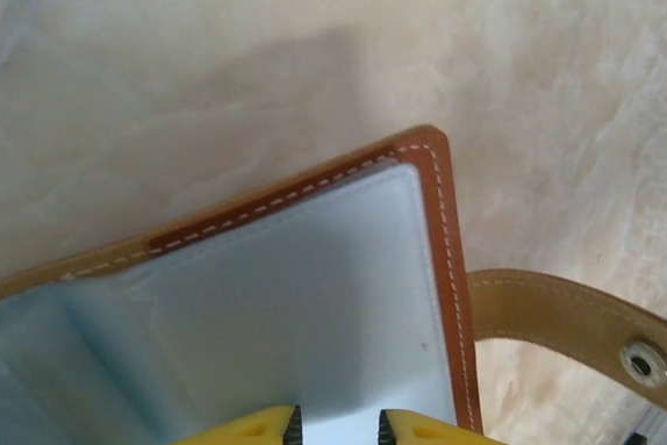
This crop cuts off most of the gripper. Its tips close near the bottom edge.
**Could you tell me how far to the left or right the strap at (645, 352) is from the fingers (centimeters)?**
5.9 to the right

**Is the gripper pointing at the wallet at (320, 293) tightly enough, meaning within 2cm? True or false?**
false

